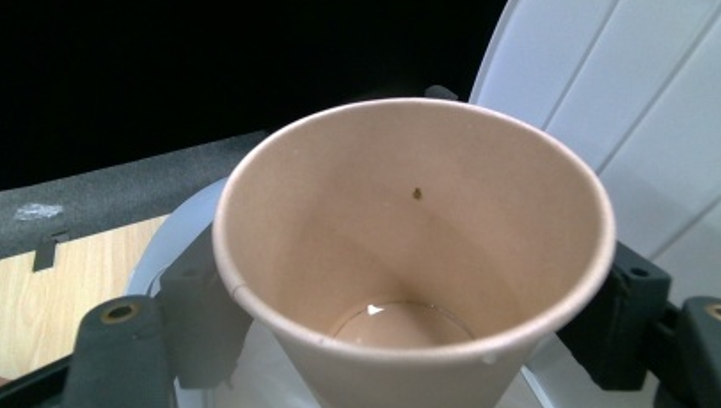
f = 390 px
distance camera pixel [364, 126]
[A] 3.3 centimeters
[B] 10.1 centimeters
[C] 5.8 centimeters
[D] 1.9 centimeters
[B] 10.1 centimeters
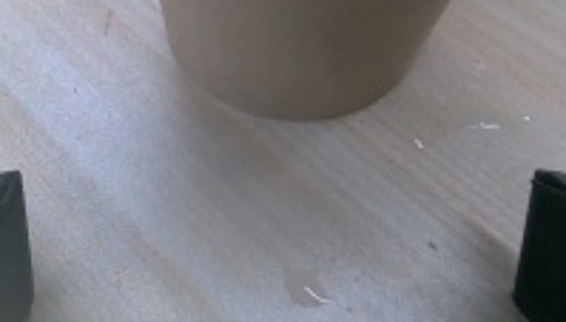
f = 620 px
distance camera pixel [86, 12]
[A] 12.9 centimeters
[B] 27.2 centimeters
[A] 12.9 centimeters
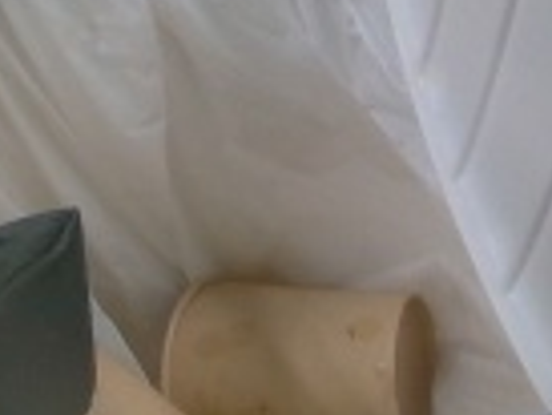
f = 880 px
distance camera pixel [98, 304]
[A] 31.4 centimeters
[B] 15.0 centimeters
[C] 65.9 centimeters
[A] 31.4 centimeters
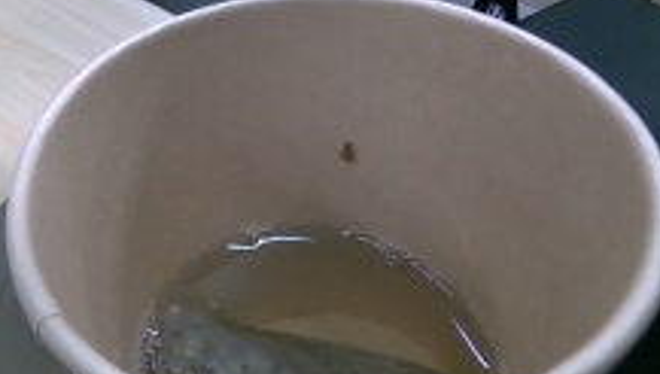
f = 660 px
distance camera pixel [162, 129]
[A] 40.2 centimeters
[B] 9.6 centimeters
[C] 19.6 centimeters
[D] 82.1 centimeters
[B] 9.6 centimeters
